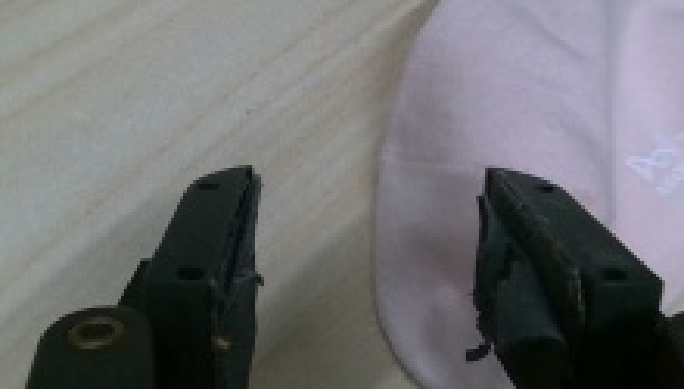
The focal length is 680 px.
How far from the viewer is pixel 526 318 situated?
81mm

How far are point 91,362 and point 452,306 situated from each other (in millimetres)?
78

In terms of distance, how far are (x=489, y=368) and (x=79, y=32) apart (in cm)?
10.3

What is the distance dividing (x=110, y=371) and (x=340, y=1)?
102 millimetres

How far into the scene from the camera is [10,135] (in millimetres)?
125

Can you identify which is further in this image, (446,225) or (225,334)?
(446,225)

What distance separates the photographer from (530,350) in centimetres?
8.0

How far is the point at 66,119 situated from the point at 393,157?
6.4 centimetres

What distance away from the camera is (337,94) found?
137 millimetres

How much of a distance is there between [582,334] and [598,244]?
12 mm

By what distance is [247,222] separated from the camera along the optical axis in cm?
9.4

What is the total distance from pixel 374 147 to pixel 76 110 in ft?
0.193

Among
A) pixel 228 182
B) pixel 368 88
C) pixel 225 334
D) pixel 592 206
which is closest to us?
pixel 225 334

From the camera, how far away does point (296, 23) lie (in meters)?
0.141

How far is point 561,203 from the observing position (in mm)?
90

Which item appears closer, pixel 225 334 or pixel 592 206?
pixel 225 334

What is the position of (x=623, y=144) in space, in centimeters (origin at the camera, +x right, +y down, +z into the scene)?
(5.6, -1.0, 13.7)

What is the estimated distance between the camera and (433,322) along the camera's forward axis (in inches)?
4.98

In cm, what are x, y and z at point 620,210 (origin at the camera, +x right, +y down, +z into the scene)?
(5.2, 0.3, 13.0)

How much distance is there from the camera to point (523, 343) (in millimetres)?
79

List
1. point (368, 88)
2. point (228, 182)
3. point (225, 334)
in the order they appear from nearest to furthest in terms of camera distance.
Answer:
point (225, 334) → point (228, 182) → point (368, 88)

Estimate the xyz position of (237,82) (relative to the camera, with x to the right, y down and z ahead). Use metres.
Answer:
(-0.021, -0.023, 0.135)
